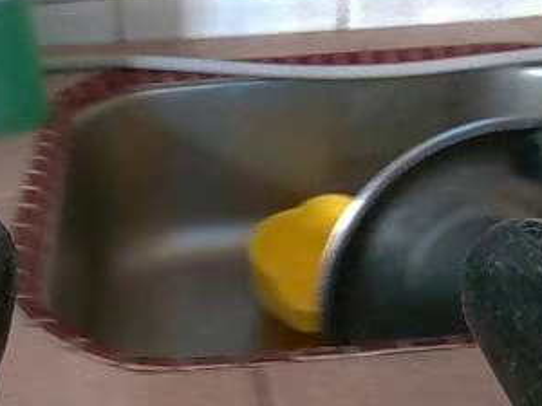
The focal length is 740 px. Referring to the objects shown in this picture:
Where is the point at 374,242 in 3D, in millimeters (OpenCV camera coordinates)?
(46, 18, 336)

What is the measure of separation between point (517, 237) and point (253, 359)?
16.5 centimetres

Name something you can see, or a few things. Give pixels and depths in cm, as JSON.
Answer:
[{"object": "pot", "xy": [427, 240], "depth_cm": 34.0}]

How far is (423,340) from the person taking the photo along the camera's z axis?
0.26m

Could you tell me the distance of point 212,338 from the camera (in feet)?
1.58

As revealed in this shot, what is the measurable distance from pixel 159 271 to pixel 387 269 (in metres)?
0.24

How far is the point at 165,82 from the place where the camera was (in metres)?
0.52

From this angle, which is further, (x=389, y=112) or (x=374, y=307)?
(x=389, y=112)

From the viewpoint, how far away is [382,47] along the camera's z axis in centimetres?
57.6

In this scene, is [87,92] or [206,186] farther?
[206,186]

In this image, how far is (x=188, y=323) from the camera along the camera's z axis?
49.5 centimetres

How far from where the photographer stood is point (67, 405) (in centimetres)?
22.7

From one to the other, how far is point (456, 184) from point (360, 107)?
221mm

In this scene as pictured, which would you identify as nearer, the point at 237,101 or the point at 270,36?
the point at 237,101

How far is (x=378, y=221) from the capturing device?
335 mm

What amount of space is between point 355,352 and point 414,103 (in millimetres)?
338

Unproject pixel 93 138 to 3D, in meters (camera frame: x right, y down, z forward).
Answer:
(-0.119, -0.043, 0.478)

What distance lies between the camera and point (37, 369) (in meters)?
0.24
